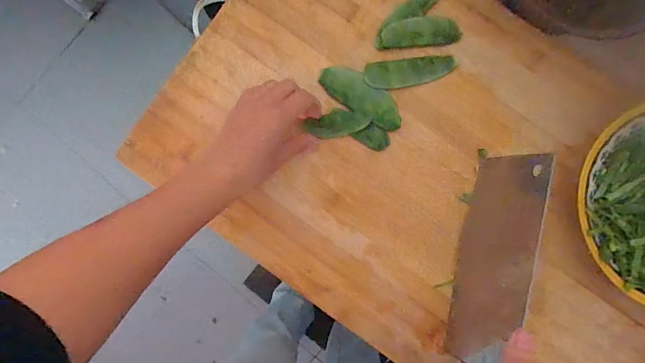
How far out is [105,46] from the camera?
1279mm

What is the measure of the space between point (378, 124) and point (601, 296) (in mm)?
277

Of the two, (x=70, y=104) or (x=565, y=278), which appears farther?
(x=70, y=104)

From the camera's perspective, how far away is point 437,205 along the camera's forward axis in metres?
0.401

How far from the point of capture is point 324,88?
40.2 centimetres

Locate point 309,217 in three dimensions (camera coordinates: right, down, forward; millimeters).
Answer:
(-13, 37, 399)

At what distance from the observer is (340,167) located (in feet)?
1.323

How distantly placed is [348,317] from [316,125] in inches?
7.65

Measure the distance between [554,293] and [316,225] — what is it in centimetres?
24.4

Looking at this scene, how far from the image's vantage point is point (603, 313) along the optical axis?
0.385 m

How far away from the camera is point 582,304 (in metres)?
0.386

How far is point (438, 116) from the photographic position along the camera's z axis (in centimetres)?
40.5

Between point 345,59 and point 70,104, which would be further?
point 70,104

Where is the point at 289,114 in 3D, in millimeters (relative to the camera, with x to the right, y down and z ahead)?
(-29, -59, 340)

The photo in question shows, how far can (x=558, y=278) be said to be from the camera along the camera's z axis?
387mm

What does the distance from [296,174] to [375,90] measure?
117mm

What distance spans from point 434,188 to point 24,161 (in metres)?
1.375

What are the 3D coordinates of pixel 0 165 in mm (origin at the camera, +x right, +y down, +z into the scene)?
(-1009, -52, 1230)

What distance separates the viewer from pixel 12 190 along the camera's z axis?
1242 mm

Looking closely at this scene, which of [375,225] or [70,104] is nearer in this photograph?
[375,225]

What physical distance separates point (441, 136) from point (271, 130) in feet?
0.594
